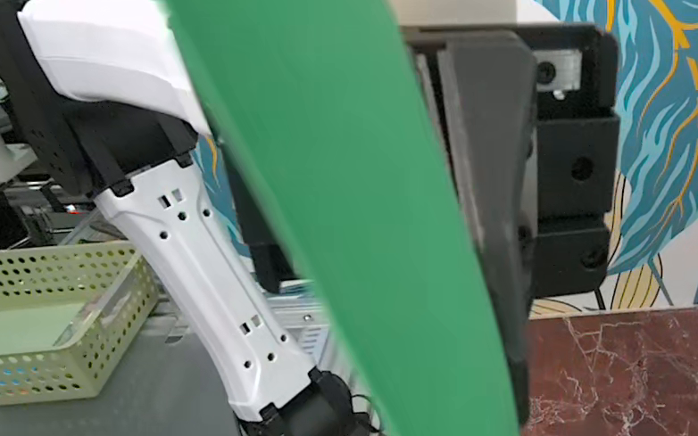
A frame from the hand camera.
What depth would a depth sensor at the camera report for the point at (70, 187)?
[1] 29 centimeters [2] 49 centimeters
2

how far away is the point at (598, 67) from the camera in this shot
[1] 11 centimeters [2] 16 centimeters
2

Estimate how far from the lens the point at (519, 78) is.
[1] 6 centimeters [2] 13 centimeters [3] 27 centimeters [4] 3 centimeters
2

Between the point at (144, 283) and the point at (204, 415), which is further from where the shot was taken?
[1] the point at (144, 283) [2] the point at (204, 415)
1

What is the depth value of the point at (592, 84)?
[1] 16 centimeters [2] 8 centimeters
1

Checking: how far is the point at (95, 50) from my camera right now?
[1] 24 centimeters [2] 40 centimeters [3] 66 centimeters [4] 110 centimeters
2

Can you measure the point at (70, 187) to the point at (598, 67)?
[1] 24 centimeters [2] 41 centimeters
2

